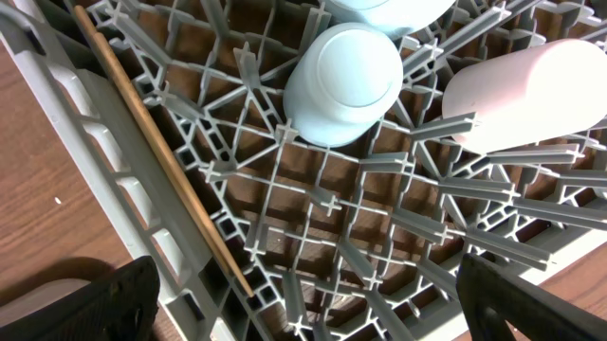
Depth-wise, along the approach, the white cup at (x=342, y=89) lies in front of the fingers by 10.1 centimetres.
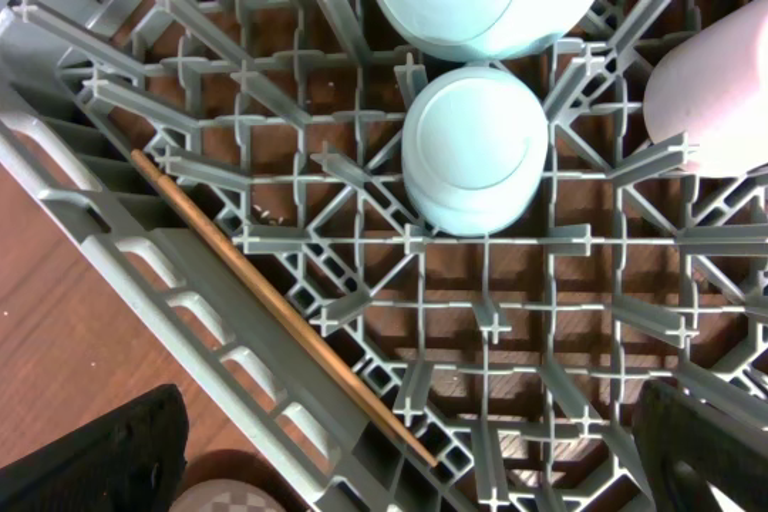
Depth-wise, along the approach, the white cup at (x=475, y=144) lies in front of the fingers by 10.8 centimetres.
